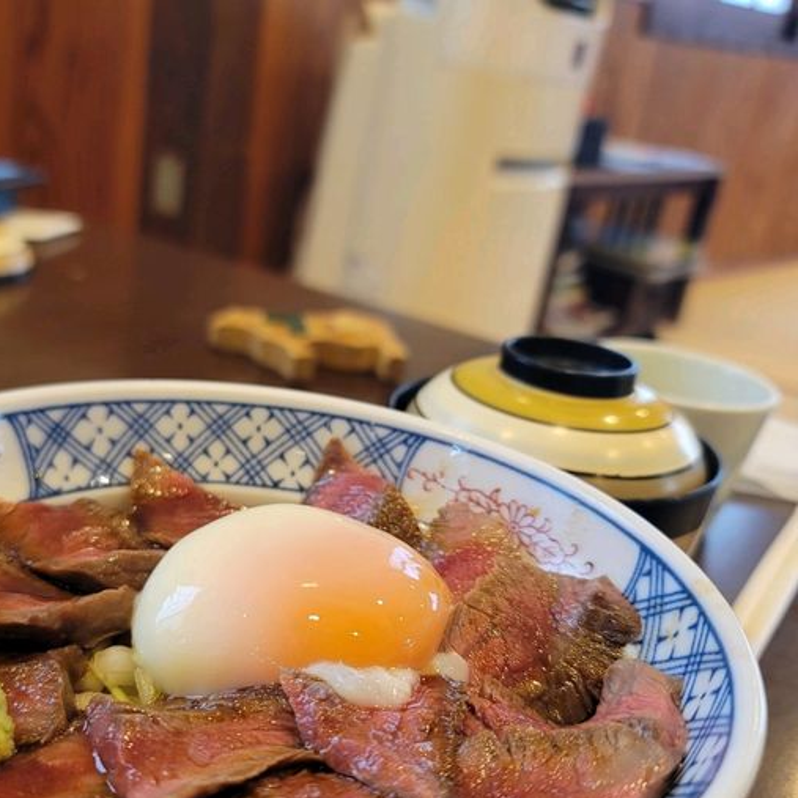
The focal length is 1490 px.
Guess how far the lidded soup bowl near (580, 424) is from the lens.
475 millimetres

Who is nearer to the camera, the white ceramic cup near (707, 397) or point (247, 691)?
Point (247, 691)

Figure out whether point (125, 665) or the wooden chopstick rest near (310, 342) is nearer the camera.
Point (125, 665)

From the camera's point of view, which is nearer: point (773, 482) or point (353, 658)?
Point (353, 658)

